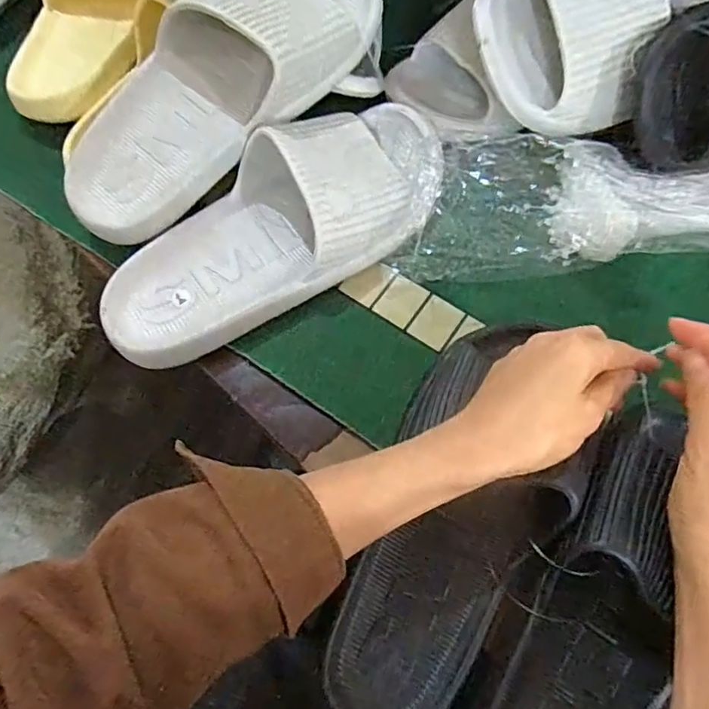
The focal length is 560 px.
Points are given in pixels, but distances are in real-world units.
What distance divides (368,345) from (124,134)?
230 mm

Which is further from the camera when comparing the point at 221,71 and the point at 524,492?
the point at 221,71

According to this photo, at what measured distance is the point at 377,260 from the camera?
42.3 centimetres

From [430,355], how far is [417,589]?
0.161 m

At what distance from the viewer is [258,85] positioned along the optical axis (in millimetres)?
425

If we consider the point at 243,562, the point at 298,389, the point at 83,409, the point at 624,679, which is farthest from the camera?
the point at 83,409

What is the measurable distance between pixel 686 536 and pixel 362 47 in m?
0.396

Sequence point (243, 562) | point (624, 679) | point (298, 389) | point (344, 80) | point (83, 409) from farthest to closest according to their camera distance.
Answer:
point (83, 409) → point (344, 80) → point (298, 389) → point (624, 679) → point (243, 562)

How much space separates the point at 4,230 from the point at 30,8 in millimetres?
206

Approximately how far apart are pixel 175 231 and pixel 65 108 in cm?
15.0

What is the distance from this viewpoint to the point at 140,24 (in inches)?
18.59

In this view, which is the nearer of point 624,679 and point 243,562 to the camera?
point 243,562

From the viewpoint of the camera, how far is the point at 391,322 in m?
0.415

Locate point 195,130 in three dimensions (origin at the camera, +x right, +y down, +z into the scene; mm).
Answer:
(-115, -161, 412)

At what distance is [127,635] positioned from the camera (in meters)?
0.227

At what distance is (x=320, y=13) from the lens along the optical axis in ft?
1.311

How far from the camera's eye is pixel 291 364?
0.397 meters

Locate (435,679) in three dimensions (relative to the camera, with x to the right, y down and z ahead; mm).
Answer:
(45, 180, 301)

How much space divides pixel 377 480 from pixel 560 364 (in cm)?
11.6

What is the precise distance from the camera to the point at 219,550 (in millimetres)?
247

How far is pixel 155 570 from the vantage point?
0.778 feet

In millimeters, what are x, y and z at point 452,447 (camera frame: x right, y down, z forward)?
(50, 47, 283)

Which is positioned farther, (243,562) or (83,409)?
(83,409)
